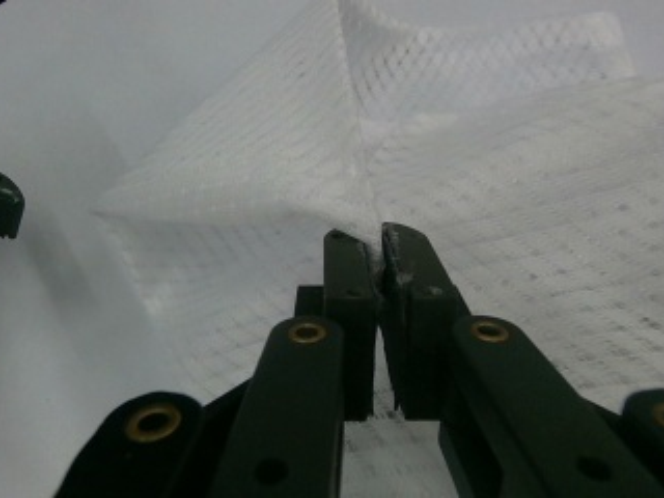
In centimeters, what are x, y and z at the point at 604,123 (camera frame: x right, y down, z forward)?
(10.0, -4.6, 16.1)

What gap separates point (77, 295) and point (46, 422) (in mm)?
48

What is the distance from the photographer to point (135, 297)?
17.5cm

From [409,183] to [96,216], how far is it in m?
0.14

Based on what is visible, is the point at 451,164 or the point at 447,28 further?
the point at 447,28

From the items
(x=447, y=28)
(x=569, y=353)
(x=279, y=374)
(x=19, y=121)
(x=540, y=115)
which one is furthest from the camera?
(x=19, y=121)

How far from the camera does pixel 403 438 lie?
0.380ft

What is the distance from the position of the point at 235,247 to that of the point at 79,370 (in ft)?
0.23

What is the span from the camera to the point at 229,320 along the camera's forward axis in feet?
0.52

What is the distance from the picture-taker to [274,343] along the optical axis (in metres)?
0.07

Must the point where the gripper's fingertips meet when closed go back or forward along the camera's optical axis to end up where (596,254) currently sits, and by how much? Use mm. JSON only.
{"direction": "forward", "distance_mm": 26}

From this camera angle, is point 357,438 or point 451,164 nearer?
point 357,438

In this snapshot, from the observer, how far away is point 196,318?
0.538 ft

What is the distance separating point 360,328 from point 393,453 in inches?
2.13

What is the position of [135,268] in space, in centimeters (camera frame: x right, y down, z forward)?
(-7.8, 0.8, 18.0)

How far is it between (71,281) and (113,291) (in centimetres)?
2.2

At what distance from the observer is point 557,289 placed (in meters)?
0.13

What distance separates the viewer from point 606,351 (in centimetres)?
11.5

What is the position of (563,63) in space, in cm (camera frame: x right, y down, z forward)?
(9.7, -7.8, 18.6)

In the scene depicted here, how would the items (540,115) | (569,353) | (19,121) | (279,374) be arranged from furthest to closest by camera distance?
(19,121) > (540,115) > (569,353) > (279,374)

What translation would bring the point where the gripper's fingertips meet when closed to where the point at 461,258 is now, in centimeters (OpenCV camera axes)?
(3.1, -0.5, 3.6)

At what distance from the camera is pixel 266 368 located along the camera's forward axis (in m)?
0.07

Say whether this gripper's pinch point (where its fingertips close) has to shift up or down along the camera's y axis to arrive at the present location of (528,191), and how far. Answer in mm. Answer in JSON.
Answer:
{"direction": "up", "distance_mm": 29}

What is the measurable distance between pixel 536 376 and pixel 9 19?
373 mm

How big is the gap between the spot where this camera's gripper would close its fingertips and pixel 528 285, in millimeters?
53

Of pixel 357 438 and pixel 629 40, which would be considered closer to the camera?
pixel 357 438

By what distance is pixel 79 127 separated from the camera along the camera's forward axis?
234mm
